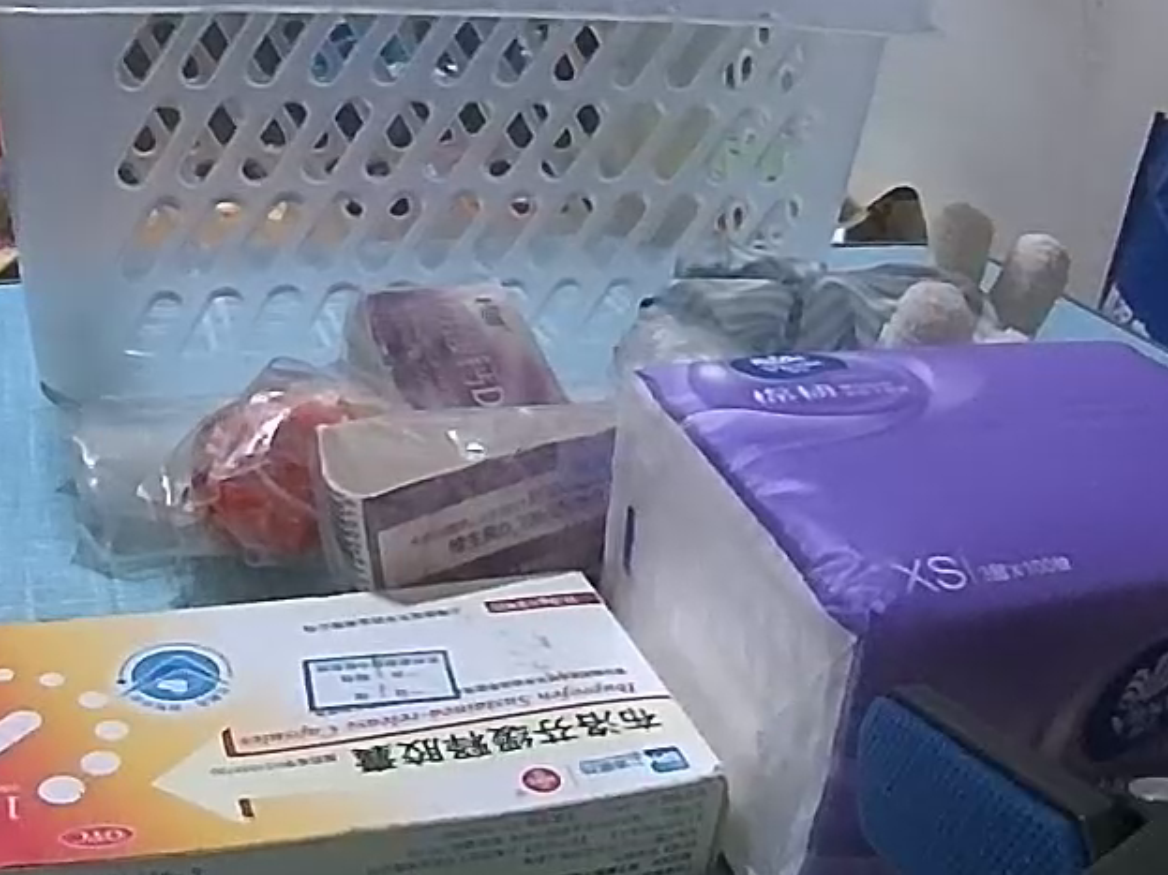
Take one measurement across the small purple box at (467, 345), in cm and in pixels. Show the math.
Real size: about 4.7 cm
Endpoints: (343, 349), (540, 344)
Size in pixels = sqrt((540 - 343)^2 + (349 - 344)^2) = 197 px
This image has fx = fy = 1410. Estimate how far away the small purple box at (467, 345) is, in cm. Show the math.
Depth = focal length * real size / size in pixels = 1410 * 4.7 / 197 = 33.6 cm
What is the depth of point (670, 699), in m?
0.232
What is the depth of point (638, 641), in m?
0.252
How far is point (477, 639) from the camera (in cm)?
24.5
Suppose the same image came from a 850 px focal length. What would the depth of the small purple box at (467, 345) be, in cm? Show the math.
Depth = focal length * real size / size in pixels = 850 * 4.7 / 197 = 20.3 cm
